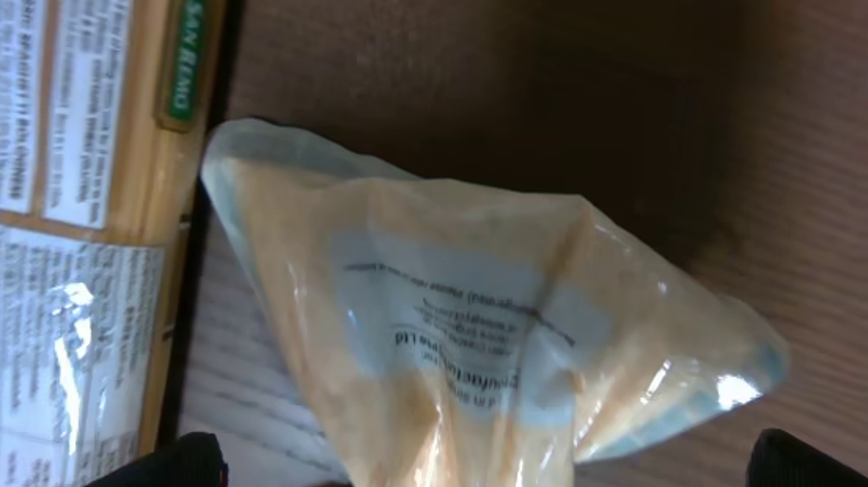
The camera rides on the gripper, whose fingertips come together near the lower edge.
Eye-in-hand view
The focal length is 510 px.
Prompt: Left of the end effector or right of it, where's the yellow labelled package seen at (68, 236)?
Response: I'd say left.

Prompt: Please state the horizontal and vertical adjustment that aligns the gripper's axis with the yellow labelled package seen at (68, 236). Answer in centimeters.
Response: It's 8.3 centimeters left and 3.4 centimeters up.

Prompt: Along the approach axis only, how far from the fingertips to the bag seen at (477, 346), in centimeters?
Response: Around 1.9 centimeters to go.

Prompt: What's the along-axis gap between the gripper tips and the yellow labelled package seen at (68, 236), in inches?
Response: 1.2 inches or so.

